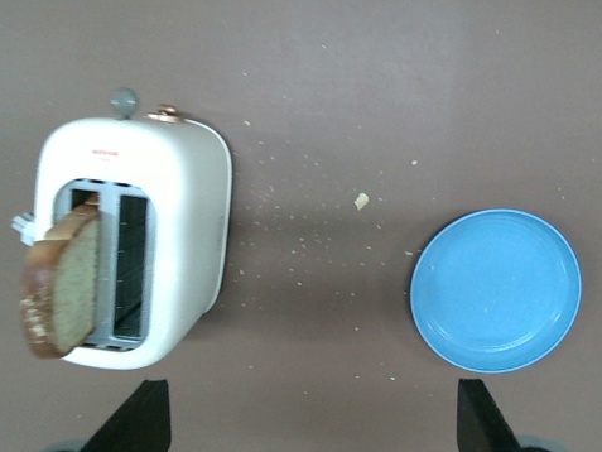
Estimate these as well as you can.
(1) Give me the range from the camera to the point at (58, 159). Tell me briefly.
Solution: Seen from the camera, the point at (58, 159) lies at a depth of 41.9 cm.
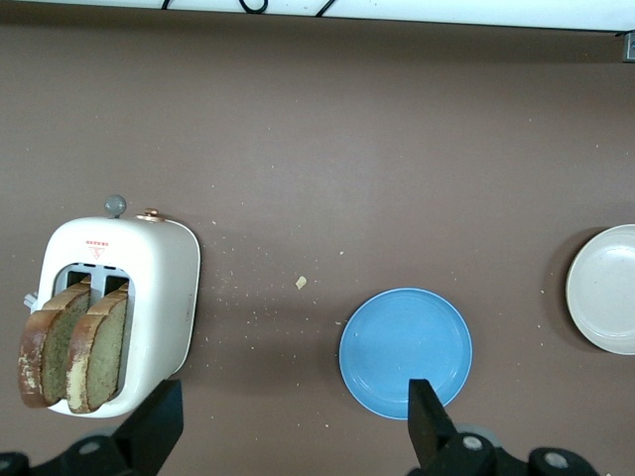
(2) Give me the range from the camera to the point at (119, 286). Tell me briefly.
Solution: Seen from the camera, the point at (119, 286) lies at a depth of 44.0 cm.
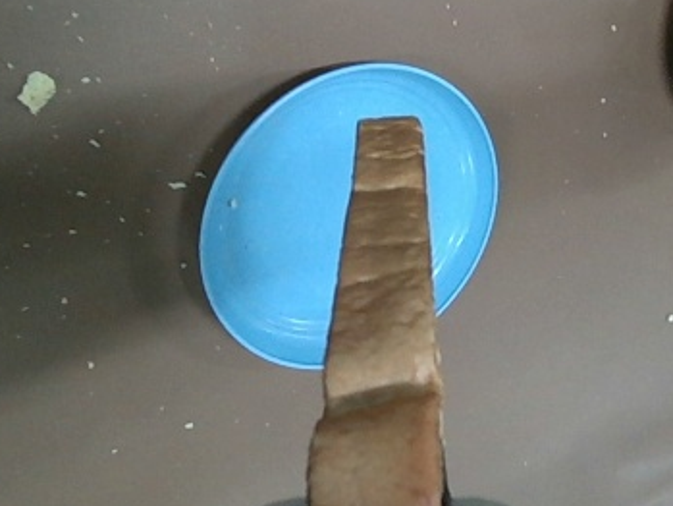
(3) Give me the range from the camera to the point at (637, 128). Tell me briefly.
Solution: Seen from the camera, the point at (637, 128) lies at a depth of 55.8 cm.
